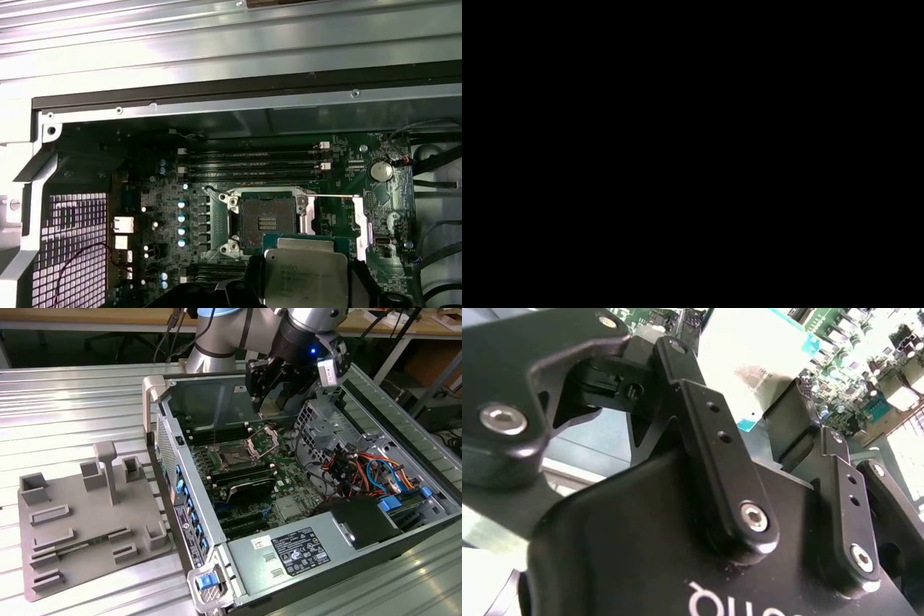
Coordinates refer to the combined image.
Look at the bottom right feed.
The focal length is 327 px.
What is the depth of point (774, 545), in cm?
7.2
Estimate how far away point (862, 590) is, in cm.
7.9
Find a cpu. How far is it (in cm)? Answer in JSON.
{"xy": [744, 359], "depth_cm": 14.6}
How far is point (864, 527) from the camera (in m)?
0.093
